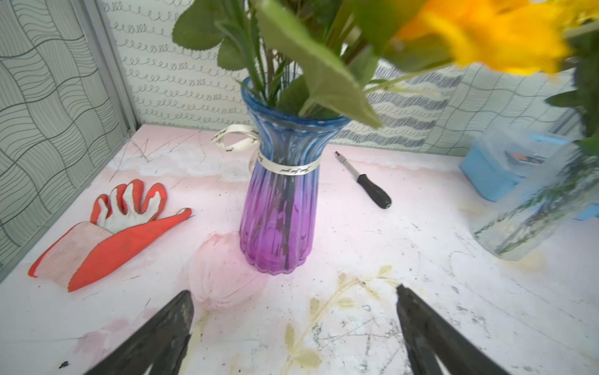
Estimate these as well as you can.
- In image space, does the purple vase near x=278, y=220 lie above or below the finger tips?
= Above
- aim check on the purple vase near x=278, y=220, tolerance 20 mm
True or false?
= False
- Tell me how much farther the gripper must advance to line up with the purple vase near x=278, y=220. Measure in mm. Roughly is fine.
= 121
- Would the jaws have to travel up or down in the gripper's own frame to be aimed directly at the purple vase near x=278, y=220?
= down
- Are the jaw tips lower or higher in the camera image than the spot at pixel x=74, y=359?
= Higher
